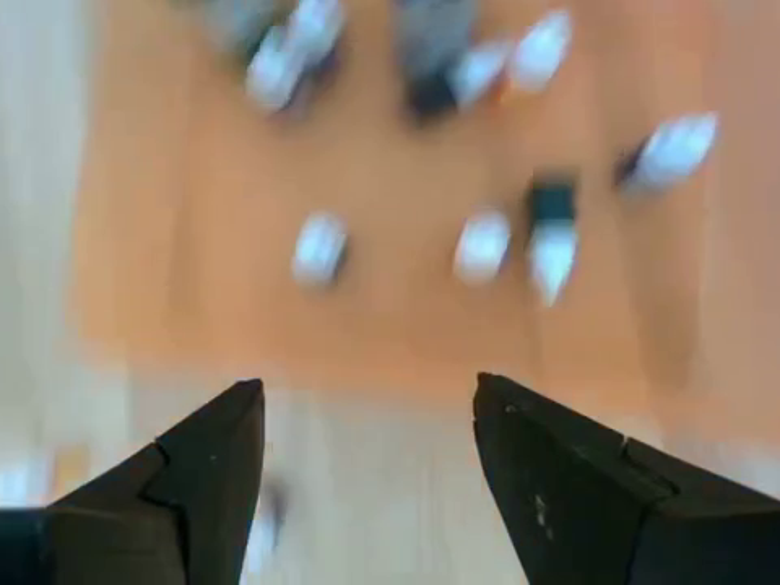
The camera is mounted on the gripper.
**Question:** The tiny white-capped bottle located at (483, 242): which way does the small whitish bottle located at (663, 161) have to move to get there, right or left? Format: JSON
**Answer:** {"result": "left"}

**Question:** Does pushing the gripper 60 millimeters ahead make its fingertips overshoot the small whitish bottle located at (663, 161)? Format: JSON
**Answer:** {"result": false}

